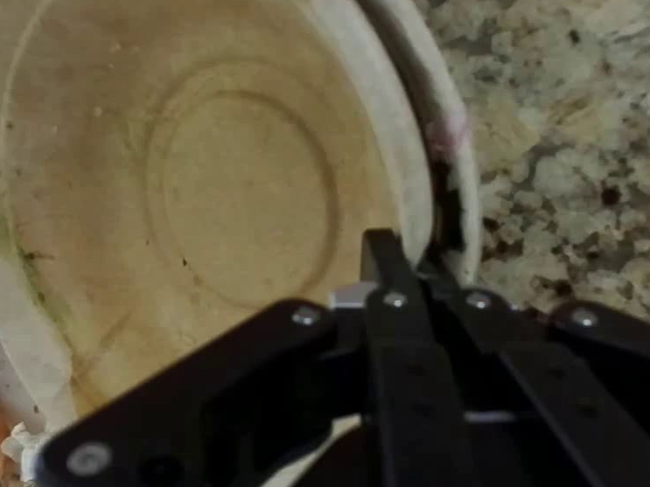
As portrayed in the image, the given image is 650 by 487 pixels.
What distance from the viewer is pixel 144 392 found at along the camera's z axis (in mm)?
98

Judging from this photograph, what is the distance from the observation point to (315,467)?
8.9cm

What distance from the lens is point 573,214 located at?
218 millimetres

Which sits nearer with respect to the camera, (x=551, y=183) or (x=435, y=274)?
(x=435, y=274)

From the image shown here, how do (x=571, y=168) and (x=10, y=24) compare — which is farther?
(x=571, y=168)

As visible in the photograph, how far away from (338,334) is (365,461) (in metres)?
0.040

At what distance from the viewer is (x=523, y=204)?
0.737 feet

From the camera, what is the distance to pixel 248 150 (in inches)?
8.96

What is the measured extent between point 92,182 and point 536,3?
0.167 meters

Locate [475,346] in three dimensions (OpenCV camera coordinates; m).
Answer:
(0.027, 0.018, 0.117)

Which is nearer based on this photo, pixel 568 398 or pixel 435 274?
pixel 568 398

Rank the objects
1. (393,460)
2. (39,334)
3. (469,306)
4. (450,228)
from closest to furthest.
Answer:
(393,460) < (469,306) < (450,228) < (39,334)

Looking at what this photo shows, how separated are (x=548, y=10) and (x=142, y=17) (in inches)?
5.04

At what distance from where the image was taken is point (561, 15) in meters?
0.203

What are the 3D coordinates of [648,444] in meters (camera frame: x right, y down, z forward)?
(0.040, 0.025, 0.082)

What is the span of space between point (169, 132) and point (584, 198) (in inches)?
5.76

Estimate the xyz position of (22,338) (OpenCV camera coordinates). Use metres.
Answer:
(-0.110, 0.035, 0.228)

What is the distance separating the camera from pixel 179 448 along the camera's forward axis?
0.290 feet

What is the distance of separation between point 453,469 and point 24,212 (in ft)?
0.659

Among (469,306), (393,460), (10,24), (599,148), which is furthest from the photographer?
(599,148)

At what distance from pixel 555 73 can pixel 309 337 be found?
5.51 inches

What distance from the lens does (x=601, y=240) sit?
0.711ft

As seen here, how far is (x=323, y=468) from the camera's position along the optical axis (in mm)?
88
